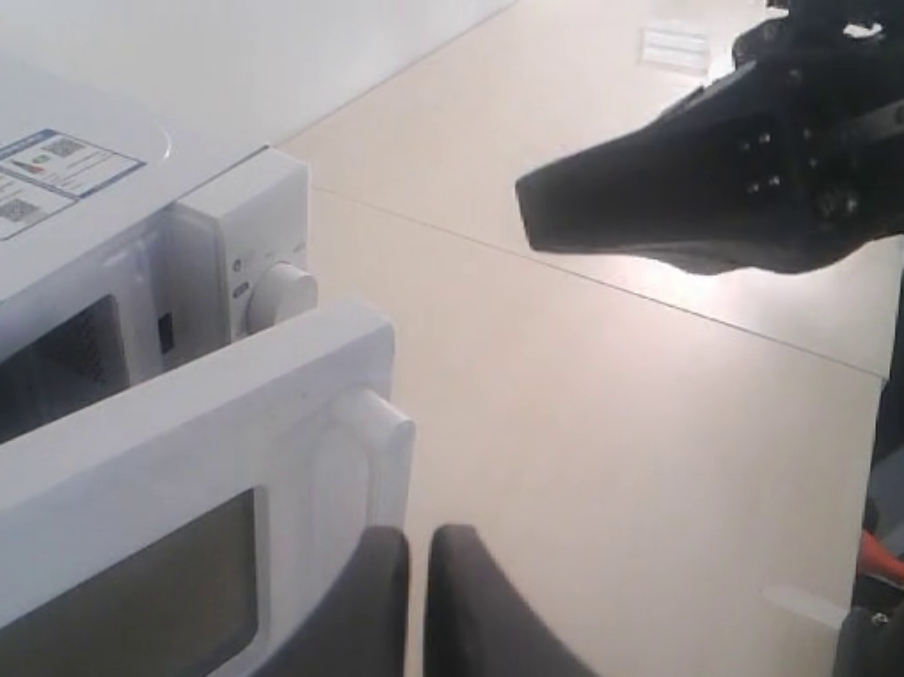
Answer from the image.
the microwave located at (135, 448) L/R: left
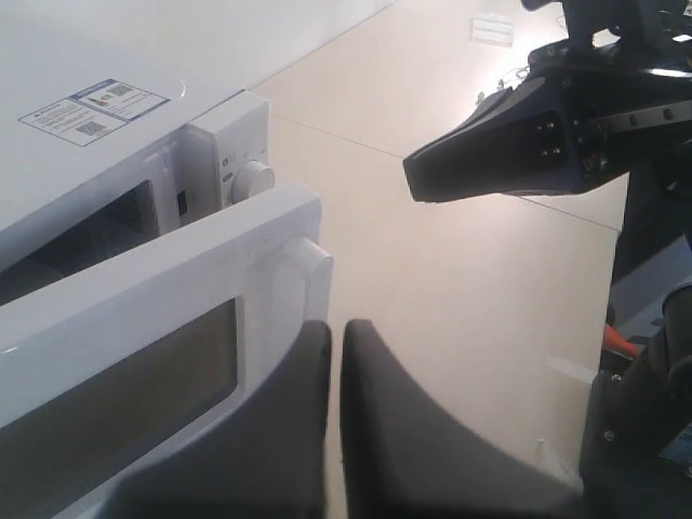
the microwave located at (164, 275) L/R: left
